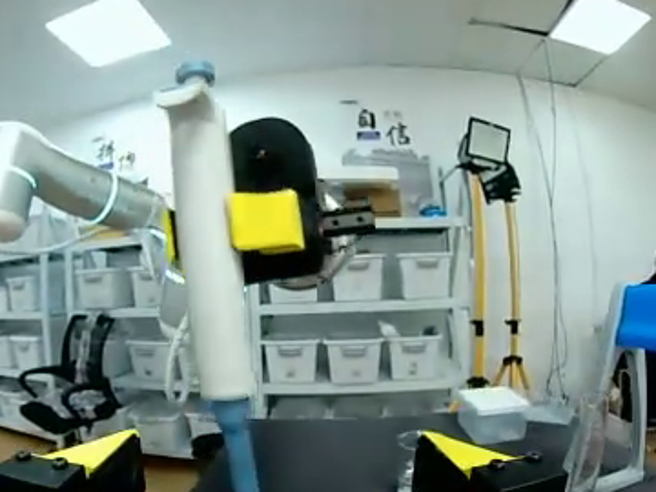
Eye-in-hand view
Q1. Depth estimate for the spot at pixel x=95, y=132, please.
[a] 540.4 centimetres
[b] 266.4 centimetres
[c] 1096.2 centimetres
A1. b

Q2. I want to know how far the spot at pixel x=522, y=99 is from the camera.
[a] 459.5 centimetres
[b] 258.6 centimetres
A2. b

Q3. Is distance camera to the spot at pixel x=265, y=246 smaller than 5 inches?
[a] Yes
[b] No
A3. b

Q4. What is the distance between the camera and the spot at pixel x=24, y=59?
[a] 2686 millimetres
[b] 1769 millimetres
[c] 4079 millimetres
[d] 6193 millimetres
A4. b

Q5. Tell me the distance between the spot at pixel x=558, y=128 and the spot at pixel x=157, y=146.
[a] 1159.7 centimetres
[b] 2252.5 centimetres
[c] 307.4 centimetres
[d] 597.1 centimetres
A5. c

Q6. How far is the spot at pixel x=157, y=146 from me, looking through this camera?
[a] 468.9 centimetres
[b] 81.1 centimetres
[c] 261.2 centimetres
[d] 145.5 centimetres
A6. c

